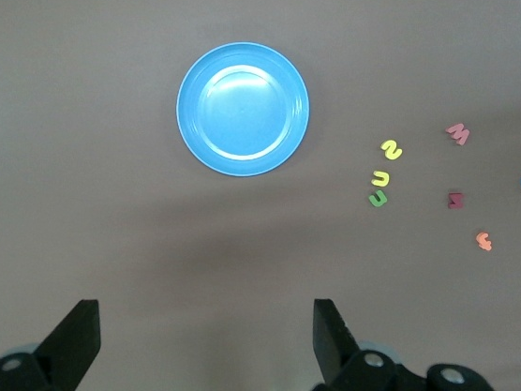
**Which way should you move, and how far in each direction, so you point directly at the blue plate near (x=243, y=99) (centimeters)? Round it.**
right 3 cm / up 13 cm

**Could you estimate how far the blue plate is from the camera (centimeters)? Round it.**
about 56 cm

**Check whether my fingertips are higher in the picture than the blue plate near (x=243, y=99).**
no

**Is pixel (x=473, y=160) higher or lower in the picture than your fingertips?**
higher

